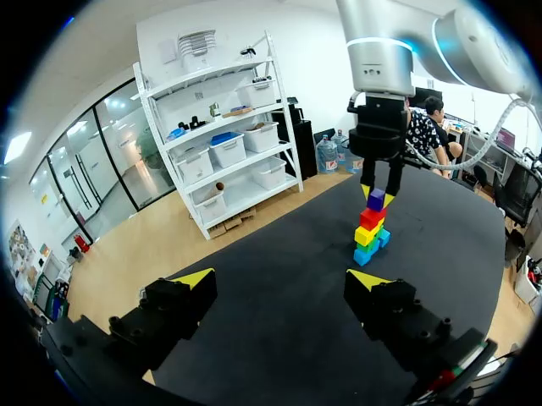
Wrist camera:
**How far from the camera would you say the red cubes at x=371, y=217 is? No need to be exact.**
31 centimeters

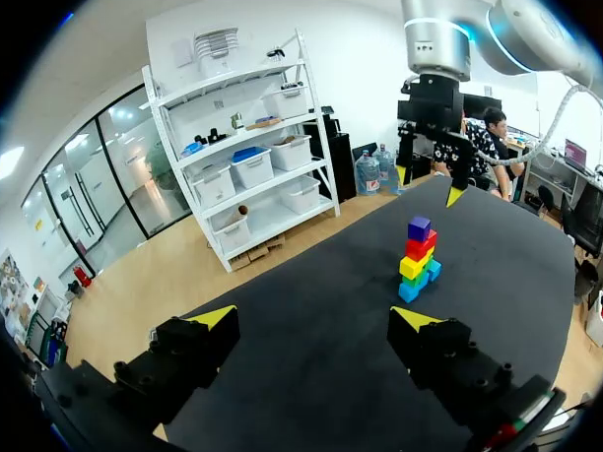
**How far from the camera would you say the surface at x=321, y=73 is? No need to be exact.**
168 centimeters

